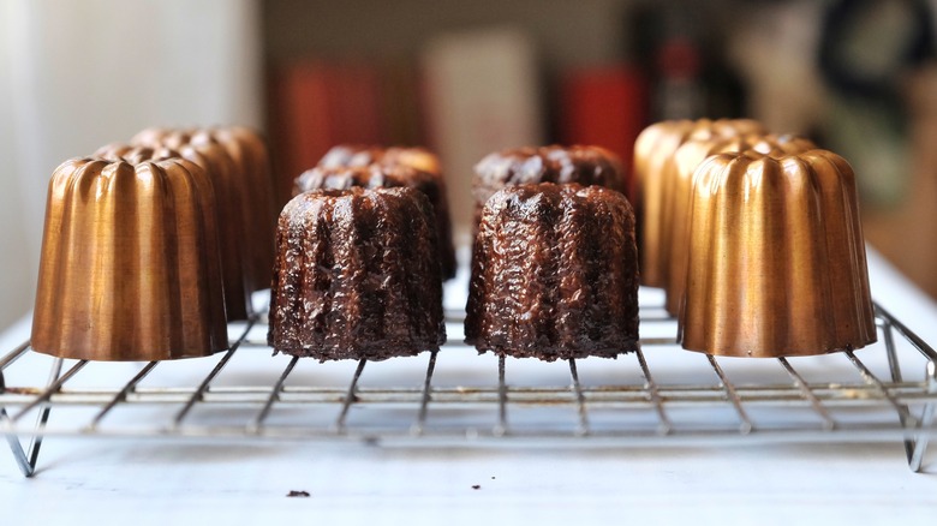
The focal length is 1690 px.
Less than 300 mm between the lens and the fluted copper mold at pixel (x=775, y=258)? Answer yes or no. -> No
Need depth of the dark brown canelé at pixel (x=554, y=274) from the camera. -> Roughly 469 mm
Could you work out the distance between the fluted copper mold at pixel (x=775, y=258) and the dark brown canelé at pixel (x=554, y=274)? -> Roughly 61 mm
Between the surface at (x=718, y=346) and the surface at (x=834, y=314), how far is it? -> Roughly 33 mm
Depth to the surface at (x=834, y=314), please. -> Roughly 463 mm
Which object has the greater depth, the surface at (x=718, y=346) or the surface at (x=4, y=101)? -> The surface at (x=4, y=101)
